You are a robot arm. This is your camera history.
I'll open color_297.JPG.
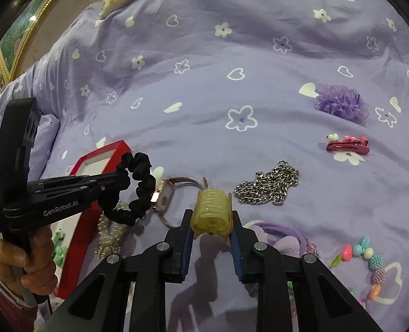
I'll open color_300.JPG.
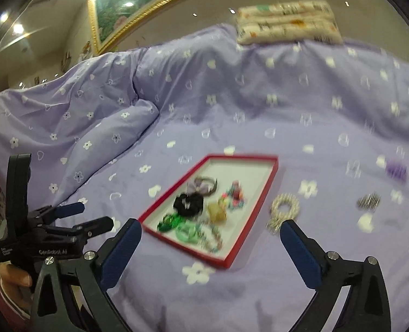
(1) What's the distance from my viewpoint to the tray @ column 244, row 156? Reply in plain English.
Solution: I'd estimate 44.0 cm.
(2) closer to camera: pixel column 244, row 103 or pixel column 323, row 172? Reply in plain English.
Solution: Pretty sure it's pixel column 323, row 172.
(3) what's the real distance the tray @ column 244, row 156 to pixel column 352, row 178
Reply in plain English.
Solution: Looks like 29.0 cm.
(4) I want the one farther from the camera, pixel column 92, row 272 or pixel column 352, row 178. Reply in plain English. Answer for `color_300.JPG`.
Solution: Pixel column 352, row 178 is the more distant one.
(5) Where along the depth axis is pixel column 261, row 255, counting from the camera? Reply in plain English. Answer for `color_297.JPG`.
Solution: It's 6.8 cm away.
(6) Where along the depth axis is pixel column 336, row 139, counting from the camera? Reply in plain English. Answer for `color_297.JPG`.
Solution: It's about 13.9 cm away.
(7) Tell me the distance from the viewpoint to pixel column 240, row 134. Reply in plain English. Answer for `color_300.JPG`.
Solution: That's 55.6 cm.
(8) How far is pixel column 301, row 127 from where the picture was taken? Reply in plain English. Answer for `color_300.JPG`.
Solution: Roughly 46.8 cm.
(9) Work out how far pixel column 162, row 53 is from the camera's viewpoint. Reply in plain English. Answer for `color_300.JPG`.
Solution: That's 73.3 cm.
